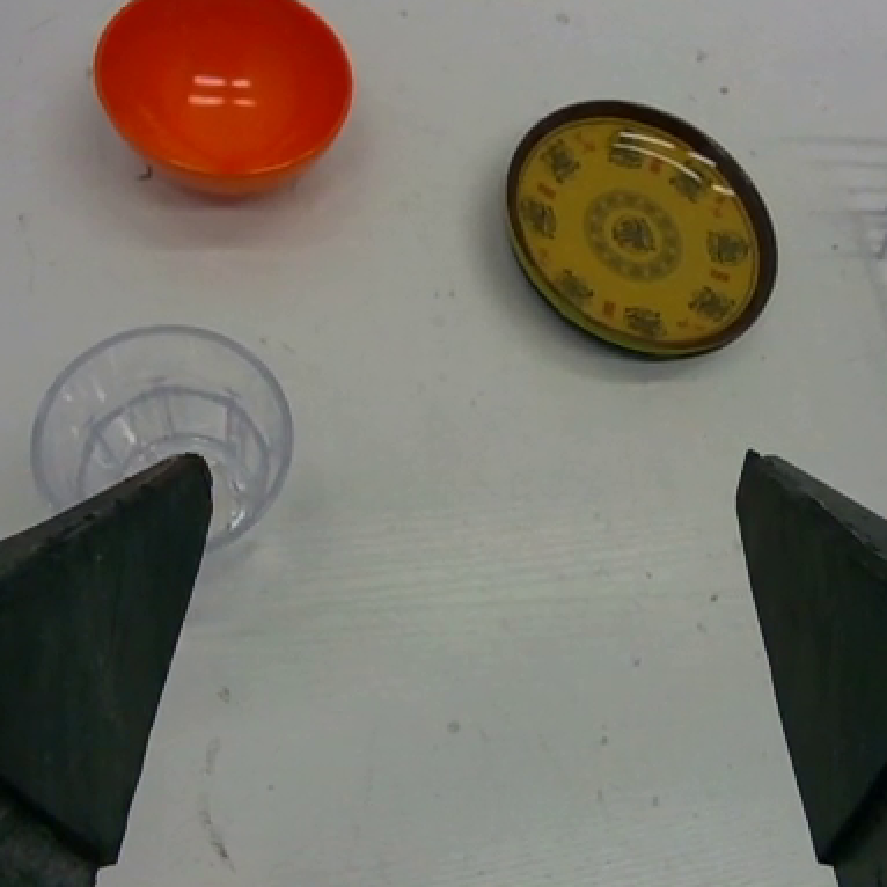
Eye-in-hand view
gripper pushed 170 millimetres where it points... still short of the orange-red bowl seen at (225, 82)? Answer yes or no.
yes
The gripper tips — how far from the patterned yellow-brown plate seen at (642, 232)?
approx 350 millimetres
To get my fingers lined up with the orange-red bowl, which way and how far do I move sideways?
Something like 130 millimetres to the left.
